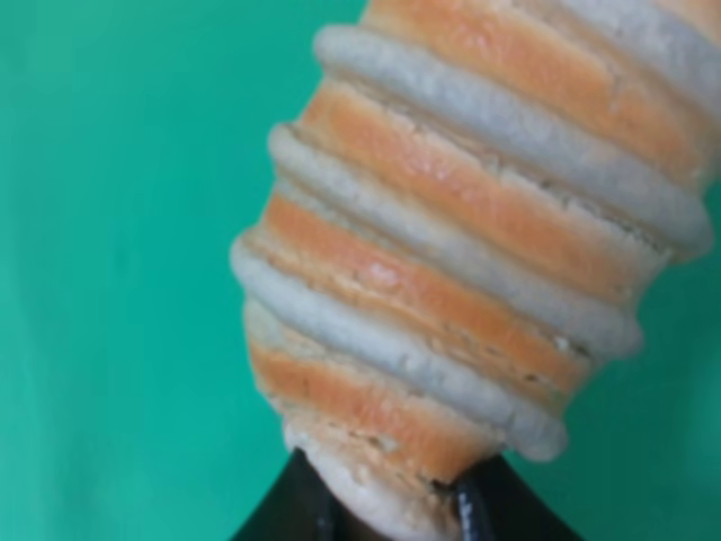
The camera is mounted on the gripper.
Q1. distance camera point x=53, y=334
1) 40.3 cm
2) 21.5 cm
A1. 2

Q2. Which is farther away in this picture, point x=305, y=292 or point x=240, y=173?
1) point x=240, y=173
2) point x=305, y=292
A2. 1

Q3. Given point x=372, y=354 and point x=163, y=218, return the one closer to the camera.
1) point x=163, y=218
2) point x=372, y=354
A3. 2

